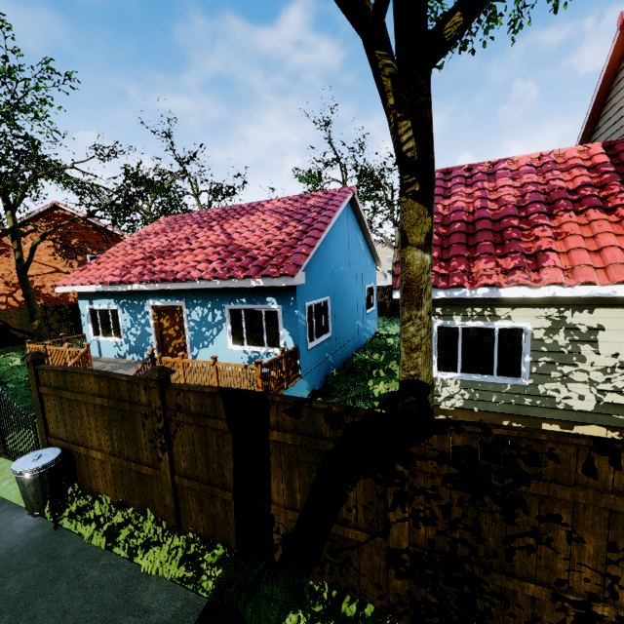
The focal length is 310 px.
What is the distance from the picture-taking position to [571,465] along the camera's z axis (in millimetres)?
2611

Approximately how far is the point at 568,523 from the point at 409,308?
8.56 feet

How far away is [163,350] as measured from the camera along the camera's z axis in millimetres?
11195

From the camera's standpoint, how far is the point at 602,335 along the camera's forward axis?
6215 millimetres

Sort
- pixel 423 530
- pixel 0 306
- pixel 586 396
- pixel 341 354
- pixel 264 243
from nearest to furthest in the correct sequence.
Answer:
pixel 423 530
pixel 586 396
pixel 264 243
pixel 341 354
pixel 0 306

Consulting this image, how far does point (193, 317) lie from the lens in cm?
1033

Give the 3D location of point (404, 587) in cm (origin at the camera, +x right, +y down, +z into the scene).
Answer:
(98, 294, 333)

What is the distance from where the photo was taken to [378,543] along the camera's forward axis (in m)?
3.43

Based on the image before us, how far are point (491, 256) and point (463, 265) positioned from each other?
613 millimetres

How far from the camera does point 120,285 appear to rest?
10625 mm

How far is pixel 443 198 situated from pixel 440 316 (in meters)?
3.55

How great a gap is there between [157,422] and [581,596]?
16.6 ft

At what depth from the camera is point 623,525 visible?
253cm

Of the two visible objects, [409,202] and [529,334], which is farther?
[529,334]

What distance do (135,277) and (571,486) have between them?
11517 millimetres

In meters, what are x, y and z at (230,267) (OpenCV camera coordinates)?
(-2.39, -1.30, 9.16)

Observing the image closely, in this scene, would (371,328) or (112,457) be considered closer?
(112,457)

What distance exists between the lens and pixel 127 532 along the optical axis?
491 centimetres

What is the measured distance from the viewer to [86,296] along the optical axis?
1251 centimetres

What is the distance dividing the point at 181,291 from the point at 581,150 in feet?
39.5

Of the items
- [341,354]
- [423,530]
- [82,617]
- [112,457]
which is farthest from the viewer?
[341,354]

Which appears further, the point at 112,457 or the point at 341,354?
the point at 341,354

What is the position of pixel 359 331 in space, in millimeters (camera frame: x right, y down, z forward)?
(2202, 885, 14531)
